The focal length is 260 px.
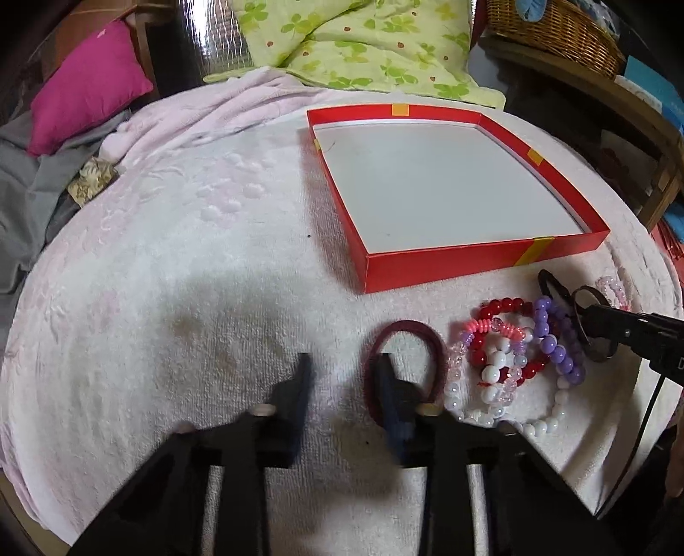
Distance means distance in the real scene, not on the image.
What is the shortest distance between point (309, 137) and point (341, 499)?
0.342 meters

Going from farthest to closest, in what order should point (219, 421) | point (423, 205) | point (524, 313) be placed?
point (423, 205), point (524, 313), point (219, 421)

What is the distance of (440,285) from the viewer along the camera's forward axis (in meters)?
0.151

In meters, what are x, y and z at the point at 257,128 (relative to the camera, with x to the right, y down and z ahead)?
(-0.136, -0.269, 0.349)

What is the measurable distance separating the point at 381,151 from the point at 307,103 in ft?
0.975

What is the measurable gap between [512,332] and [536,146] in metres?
0.457

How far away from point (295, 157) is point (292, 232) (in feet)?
0.403

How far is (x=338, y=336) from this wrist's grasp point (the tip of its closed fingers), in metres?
0.014

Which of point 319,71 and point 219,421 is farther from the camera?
point 319,71

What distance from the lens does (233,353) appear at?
0.424ft

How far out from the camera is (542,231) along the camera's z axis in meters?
0.176

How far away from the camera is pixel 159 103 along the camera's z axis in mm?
360

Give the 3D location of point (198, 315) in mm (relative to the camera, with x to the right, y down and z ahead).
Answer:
(-87, 13, 142)

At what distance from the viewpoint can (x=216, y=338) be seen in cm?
13.3

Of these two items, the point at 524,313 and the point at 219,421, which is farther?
the point at 524,313

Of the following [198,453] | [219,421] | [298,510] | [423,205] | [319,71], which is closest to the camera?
[198,453]

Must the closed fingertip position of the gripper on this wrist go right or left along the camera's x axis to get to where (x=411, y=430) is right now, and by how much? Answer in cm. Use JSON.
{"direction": "right", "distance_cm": 2.2}

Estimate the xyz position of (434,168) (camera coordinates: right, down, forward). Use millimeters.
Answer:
(89, -119, 220)

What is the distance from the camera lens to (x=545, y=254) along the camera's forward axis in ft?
0.498

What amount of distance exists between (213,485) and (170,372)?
6.7cm

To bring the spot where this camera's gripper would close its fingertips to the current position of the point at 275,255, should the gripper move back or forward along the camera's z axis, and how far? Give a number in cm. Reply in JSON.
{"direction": "forward", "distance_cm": 3.9}

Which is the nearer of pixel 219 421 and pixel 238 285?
pixel 219 421

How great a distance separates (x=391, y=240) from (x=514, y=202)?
14.1cm

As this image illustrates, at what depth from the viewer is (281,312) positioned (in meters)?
0.143

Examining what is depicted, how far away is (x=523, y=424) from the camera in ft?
0.331

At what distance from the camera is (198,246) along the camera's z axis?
176 millimetres

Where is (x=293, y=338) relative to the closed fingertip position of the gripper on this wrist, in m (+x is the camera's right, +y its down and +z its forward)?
(-0.025, -0.011, 0.004)
